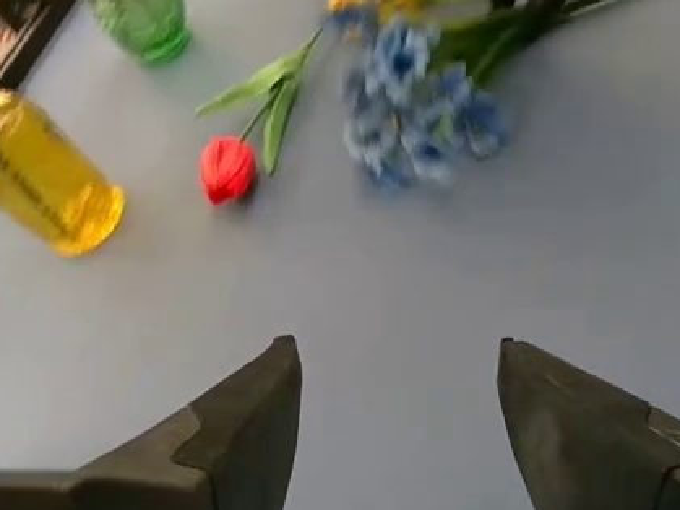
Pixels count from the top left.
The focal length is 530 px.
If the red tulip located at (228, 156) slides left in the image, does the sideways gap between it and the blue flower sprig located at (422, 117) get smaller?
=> no
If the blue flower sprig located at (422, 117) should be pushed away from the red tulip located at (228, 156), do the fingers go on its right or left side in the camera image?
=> left
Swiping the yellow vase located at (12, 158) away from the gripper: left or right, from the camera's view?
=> left
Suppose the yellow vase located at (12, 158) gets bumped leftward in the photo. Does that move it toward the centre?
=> no
